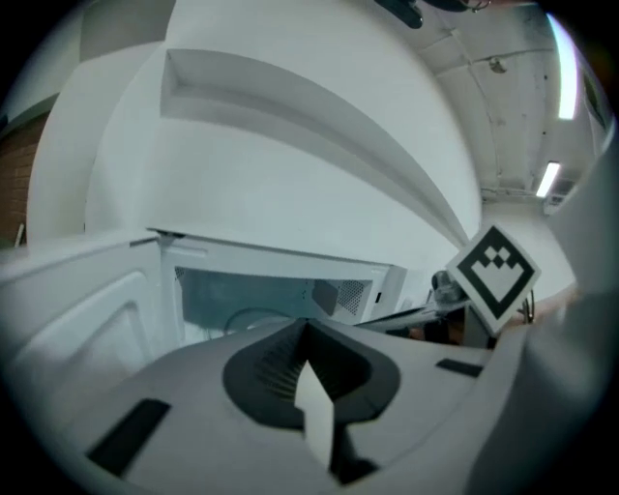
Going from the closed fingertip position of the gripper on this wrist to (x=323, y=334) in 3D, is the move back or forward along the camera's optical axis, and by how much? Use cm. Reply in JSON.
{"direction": "back", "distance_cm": 2.7}

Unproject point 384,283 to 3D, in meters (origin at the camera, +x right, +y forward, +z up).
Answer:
(0.140, 0.252, -0.068)

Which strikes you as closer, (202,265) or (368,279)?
(202,265)

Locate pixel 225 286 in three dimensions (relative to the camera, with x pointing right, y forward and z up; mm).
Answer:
(-223, 350, -104)

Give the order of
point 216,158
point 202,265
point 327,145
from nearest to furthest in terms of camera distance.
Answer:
point 202,265, point 216,158, point 327,145

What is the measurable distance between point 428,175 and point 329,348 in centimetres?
93.1

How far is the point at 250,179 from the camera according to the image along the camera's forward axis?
0.412 metres

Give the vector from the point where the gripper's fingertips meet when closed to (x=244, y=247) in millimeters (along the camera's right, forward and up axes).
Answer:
(-71, 24, 54)

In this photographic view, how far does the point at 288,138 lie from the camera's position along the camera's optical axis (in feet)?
1.430

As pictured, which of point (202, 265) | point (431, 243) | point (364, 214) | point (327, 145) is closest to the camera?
point (202, 265)

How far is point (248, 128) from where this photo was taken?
0.373 metres

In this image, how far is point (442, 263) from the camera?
4.347 feet

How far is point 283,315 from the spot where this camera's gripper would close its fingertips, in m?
0.309

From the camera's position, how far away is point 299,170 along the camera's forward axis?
475 millimetres

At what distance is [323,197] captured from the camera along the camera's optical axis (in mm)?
534

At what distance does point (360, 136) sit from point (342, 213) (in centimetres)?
33.5

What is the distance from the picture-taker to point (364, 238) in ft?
2.171

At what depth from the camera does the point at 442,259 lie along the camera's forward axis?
1298 mm

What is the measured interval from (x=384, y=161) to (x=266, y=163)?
582 mm

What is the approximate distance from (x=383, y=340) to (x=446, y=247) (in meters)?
1.971

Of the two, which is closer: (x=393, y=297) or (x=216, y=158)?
(x=393, y=297)

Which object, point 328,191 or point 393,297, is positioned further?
point 328,191

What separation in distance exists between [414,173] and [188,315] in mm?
1041

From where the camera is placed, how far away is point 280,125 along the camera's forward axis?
414mm

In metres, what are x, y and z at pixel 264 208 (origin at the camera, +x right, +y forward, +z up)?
(-0.145, 0.448, 0.126)

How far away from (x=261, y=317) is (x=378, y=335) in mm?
335

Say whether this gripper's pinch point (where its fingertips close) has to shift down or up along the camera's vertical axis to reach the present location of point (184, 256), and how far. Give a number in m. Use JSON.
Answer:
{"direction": "up", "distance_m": 0.045}
